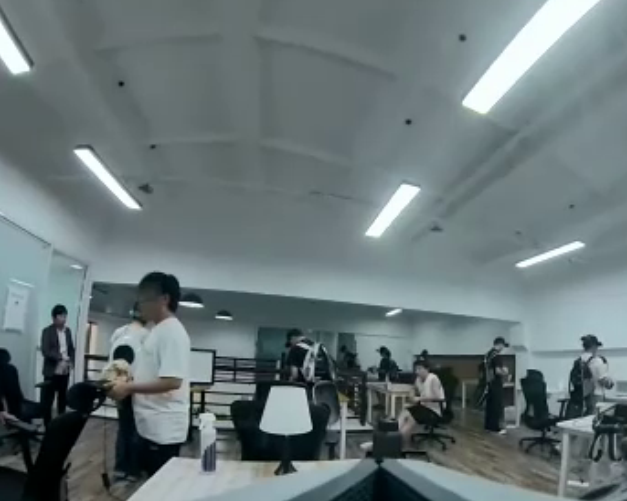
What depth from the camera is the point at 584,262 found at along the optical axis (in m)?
3.47

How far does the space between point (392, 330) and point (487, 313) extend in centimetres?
193.7

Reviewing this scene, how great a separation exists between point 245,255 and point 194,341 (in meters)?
2.22

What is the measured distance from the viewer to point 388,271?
182.35 inches

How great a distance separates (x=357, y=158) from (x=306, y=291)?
210.9cm

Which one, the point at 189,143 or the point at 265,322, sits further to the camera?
the point at 265,322

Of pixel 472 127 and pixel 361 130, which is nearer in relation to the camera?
pixel 472 127

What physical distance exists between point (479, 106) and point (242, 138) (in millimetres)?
2806

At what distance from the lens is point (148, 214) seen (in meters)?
4.63

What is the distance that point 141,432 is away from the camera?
1308 millimetres

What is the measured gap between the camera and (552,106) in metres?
1.98

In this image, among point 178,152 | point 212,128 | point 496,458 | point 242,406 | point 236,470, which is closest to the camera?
point 236,470

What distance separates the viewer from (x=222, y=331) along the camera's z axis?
210.59 inches

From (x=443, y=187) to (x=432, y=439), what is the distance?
146.25 inches

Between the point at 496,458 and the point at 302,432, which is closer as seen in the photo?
the point at 302,432

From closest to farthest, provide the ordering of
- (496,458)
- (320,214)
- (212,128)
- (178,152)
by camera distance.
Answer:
(496,458) → (212,128) → (178,152) → (320,214)

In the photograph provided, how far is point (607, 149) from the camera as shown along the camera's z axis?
199.6 cm

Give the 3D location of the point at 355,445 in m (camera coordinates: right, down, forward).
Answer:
(0.467, 2.592, 3.079)

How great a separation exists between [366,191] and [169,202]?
3.23 metres

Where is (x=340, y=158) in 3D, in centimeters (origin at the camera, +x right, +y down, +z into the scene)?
(32.3, -119.9, 365.3)

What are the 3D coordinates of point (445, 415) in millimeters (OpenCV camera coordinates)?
(1733, 2204, 2975)

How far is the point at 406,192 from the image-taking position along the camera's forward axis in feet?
8.64

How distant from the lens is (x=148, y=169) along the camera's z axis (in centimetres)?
416.8
